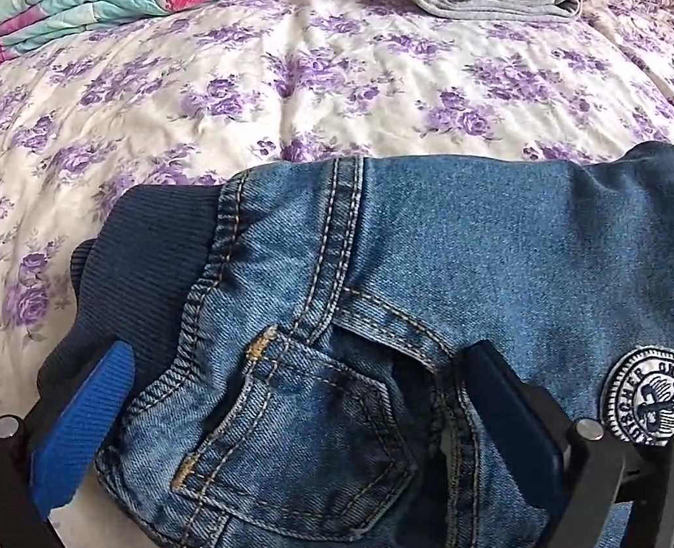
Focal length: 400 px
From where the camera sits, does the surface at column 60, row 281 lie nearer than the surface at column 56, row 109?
Yes.

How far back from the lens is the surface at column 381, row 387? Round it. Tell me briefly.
Its depth is about 4 inches.

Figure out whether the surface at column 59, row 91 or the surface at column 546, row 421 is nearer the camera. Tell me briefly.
The surface at column 546, row 421 is closer to the camera.

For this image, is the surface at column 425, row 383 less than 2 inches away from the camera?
No.

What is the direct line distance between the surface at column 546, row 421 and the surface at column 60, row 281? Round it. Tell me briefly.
Just about 7 inches.

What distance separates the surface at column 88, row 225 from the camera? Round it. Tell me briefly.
Maybe 7 inches.

